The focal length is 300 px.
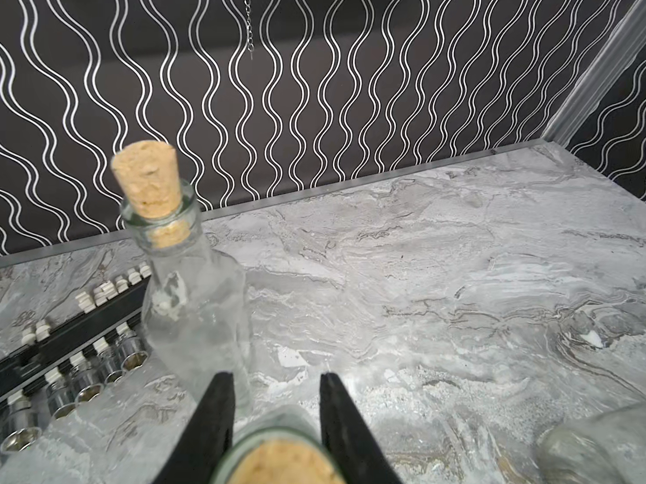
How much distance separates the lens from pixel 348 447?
0.07m

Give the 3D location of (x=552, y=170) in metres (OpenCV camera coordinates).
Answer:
(0.419, -0.128, 0.610)

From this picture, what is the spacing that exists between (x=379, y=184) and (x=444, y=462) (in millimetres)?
368

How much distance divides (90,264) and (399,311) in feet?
1.36

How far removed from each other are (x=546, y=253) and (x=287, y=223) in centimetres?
37.7

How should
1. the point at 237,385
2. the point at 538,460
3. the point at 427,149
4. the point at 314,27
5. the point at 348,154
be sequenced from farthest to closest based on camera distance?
the point at 427,149 > the point at 348,154 > the point at 314,27 > the point at 538,460 > the point at 237,385

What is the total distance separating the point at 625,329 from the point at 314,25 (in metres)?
0.51

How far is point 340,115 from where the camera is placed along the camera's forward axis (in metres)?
0.46

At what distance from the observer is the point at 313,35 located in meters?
0.36

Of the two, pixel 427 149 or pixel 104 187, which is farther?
pixel 427 149

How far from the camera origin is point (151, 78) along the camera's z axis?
0.31m

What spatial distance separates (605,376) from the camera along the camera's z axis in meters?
0.38

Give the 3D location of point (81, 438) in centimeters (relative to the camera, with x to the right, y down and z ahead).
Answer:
(-23.1, 17.7, 26.3)

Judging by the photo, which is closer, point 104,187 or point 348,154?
point 104,187

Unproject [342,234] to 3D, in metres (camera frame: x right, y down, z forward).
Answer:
(0.026, -0.012, 0.454)

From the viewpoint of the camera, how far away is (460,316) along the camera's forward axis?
39.9 centimetres

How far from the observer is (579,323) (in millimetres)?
416

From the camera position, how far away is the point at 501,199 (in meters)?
0.54

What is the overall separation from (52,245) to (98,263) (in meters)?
0.11

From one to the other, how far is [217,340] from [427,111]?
50.9 centimetres

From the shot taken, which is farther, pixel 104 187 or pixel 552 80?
pixel 552 80

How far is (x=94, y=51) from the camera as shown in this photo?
0.27 meters

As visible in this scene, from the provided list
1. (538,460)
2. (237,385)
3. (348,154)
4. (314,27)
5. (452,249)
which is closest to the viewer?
(237,385)
